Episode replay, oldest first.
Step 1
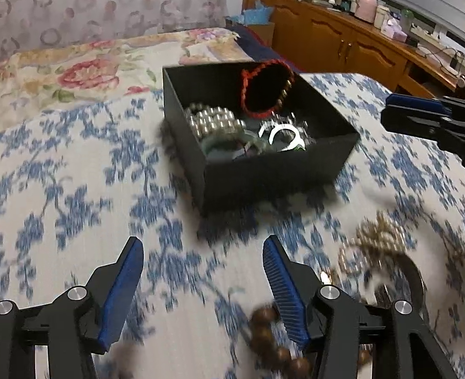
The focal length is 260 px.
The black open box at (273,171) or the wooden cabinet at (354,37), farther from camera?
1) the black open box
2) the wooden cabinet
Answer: 2
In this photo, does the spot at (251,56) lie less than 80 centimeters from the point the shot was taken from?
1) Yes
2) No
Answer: 2
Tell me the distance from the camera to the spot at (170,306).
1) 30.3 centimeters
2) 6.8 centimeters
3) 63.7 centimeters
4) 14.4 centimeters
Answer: 4
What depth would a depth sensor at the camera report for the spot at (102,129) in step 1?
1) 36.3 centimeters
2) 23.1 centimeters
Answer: 2
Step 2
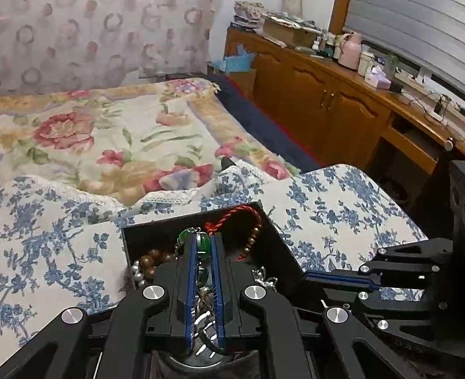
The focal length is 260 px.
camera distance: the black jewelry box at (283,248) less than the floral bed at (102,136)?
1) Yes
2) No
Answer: 1
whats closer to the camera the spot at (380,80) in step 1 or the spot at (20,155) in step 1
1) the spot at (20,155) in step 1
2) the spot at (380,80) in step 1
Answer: 1
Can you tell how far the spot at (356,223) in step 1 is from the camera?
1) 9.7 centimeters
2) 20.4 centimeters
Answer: 2
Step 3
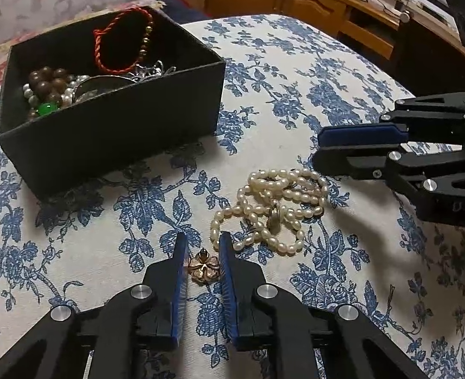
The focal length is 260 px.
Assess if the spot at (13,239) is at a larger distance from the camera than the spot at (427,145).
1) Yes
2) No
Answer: 2
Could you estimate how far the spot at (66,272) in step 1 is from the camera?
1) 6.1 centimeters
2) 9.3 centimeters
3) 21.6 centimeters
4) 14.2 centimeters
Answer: 4
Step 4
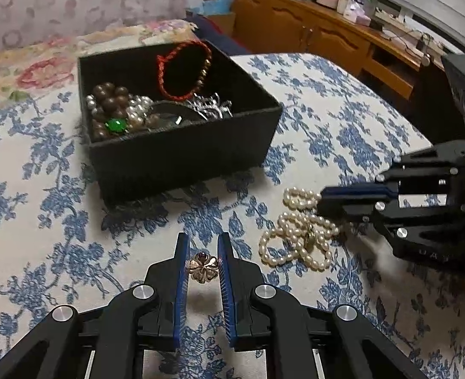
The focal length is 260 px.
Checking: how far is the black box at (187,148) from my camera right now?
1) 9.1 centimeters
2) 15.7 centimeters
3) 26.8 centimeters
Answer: 2
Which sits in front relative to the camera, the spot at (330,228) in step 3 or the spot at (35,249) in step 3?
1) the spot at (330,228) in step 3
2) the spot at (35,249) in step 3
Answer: 2
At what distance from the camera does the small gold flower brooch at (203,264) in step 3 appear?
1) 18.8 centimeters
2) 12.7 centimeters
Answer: 2
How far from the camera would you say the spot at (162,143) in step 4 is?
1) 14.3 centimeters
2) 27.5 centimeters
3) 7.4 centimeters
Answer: 1
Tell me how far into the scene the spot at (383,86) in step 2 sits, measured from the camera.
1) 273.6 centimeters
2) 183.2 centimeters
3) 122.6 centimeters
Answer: 3
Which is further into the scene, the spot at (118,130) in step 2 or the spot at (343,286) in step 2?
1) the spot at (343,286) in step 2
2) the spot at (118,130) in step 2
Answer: 2
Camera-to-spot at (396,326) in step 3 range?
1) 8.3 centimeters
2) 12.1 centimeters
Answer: 2
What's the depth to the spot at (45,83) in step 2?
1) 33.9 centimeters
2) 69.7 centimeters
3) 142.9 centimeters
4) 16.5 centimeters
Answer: 3
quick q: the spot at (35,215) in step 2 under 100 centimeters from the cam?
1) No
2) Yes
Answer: 2
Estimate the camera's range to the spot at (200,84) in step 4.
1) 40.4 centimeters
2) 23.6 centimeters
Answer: 2
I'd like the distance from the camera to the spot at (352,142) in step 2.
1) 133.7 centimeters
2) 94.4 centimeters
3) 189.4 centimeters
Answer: 1
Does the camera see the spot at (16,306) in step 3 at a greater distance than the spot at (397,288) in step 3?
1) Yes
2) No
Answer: 2
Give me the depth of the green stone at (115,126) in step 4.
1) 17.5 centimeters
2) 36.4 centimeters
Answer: 1
